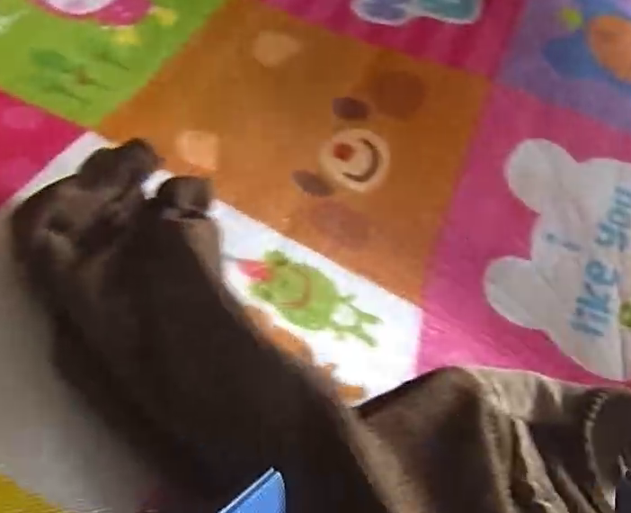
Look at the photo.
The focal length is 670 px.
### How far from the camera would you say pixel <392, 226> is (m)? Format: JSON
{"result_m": 0.405}

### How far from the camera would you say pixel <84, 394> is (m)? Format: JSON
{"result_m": 0.224}

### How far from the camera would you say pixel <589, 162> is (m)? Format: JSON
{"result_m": 0.430}

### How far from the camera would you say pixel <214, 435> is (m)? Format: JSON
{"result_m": 0.215}

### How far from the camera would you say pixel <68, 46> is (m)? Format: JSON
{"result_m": 0.383}

